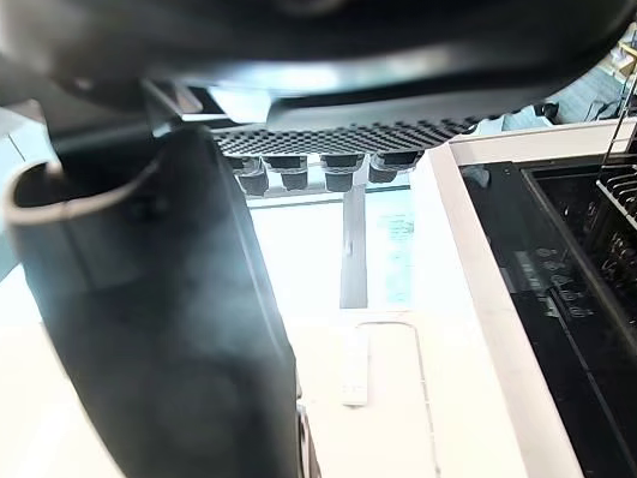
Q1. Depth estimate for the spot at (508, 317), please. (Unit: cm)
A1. About 38.0 centimetres.

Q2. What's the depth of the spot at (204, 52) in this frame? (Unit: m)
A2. About 0.045 metres.

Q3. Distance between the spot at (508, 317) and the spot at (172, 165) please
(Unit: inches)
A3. About 16.0 inches.

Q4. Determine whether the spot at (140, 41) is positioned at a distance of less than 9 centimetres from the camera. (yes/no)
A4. Yes.

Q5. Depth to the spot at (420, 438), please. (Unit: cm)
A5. About 83.0 centimetres.

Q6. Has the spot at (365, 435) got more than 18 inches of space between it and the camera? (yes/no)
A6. Yes.

